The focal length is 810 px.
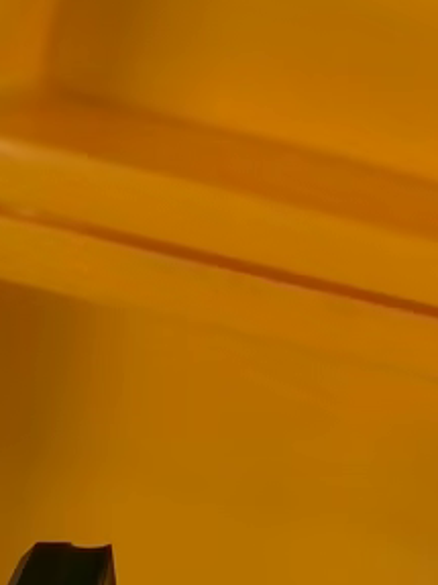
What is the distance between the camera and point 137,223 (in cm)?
18.4

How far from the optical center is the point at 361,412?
10.35 inches

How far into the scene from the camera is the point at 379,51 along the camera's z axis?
22.7 cm

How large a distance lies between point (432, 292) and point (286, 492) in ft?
0.378

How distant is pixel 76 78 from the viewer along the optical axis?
0.239m

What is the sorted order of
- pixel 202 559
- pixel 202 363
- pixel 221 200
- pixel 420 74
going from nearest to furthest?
pixel 221 200 < pixel 420 74 < pixel 202 363 < pixel 202 559

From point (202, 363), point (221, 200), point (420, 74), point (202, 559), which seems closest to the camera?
point (221, 200)

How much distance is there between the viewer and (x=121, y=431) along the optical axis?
27.3 centimetres

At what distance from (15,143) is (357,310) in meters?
0.086

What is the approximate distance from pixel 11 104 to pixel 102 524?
14.5 centimetres

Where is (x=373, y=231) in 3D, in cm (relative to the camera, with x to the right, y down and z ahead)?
(3.5, -1.4, 18.1)

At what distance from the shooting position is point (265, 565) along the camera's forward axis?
0.282 meters

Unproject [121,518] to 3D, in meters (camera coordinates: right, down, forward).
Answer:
(-0.032, 0.074, 0.282)

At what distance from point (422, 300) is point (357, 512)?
11.5 cm

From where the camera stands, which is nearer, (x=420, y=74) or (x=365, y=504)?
(x=420, y=74)

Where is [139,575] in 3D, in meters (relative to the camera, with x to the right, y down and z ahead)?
(-0.026, 0.094, 0.288)

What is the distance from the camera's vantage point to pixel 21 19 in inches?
8.49

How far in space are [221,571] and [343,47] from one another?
0.177 m

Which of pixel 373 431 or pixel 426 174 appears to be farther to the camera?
pixel 373 431

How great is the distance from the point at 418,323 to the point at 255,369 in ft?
0.283

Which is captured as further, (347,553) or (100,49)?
(347,553)

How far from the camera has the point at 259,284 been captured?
185 millimetres

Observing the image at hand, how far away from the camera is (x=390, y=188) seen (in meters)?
0.219
